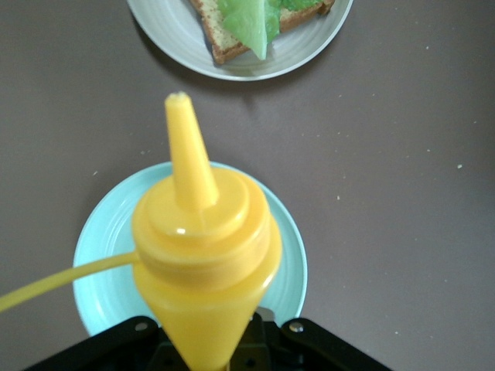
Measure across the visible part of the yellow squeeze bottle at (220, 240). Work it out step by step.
Physical size ≈ 5.8 cm
Opposite edges: (133, 216), (280, 257)
Size in pixels = √((280 - 133)² + (257 - 216)²) = 153 px
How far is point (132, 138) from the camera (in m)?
0.27
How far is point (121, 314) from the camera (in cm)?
26.8
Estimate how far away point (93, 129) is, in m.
0.27
